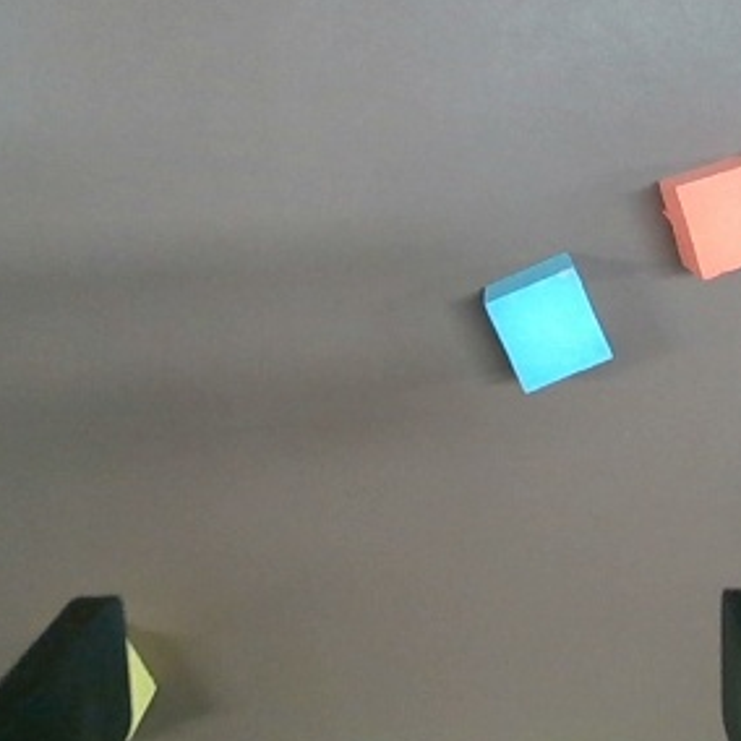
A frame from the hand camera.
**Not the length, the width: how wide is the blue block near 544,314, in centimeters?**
My estimate is 6 cm.

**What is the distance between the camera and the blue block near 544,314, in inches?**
Approximately 24 in.

